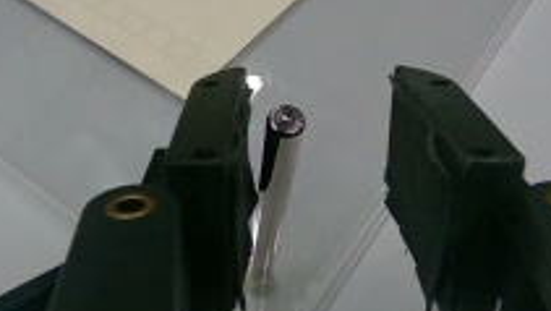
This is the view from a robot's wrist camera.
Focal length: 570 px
Operator: What's the camera's distance to the spot at (539, 40)? Measure in centimeters.
Robot: 20.7 centimeters.
Operator: whats closer to the camera the spot at (3, 40) or the spot at (500, 176)
Robot: The spot at (500, 176).
Operator: Depth of the spot at (327, 147) from the viewer? Measure in centimeters.
Robot: 17.3 centimeters.
Operator: Depth of the spot at (434, 150) from the viewer? Measure in centimeters.
Robot: 8.3 centimeters.
Operator: From this vantage point, how far off is the spot at (382, 74)? Measure in centimeters.
Robot: 19.1 centimeters.
